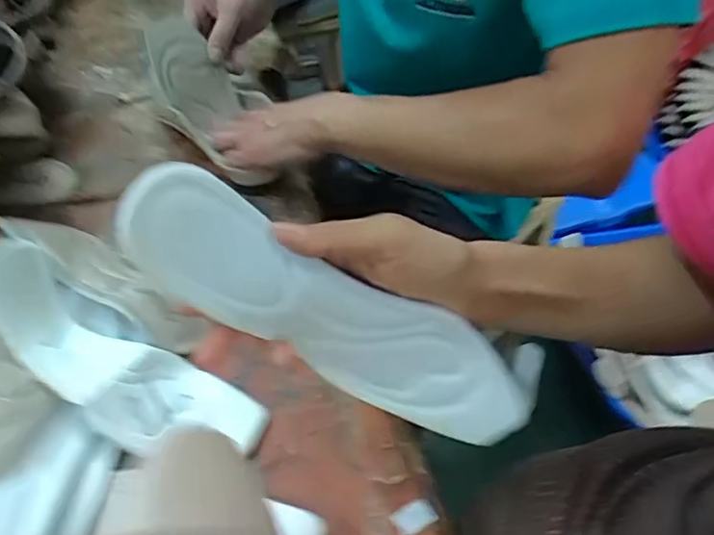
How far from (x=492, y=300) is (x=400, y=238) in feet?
0.23

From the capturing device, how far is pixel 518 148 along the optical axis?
1.307 feet

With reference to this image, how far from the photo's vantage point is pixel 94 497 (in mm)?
353

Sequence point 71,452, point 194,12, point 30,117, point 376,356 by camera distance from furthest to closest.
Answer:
point 194,12 → point 30,117 → point 71,452 → point 376,356

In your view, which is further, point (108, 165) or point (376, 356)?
point (108, 165)

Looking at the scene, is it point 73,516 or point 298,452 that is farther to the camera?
point 298,452

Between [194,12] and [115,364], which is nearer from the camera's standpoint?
[115,364]

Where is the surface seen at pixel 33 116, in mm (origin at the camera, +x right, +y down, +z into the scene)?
(-313, -146, 561)

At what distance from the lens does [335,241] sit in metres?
0.28

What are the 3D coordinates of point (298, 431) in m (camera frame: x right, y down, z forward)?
(-0.041, 0.116, 0.408)

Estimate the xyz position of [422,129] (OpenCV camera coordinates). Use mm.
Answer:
(48, -102, 428)

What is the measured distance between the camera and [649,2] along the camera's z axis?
361mm

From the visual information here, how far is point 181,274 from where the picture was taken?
26.0 centimetres

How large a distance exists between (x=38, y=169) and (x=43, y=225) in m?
0.13

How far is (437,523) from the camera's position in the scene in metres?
0.37

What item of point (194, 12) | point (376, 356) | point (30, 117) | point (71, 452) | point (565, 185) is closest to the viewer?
point (376, 356)

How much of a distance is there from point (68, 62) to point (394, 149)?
568 mm

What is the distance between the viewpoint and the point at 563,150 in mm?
385

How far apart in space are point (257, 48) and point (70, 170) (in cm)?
31.7

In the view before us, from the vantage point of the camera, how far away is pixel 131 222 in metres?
0.25

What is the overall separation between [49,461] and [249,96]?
1.419 feet

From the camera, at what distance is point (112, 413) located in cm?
38.3

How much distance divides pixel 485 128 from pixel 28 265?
34.0 cm
